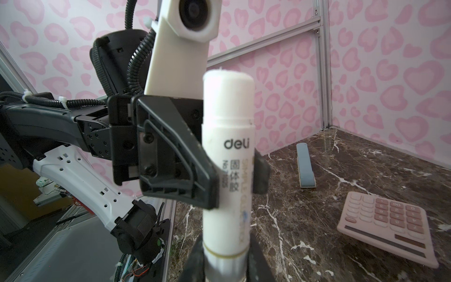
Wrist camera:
Q1. After rotating the image a quarter turn to the right, would the pink calculator near (387,223) sit below or above the white glue stick near (229,87)?
A1. below

Q2. Asked to hand over the right-hand one of the two as seen in the picture, which would you give, the pink calculator near (387,223) or the white glue stick near (229,87)?
A2. the pink calculator

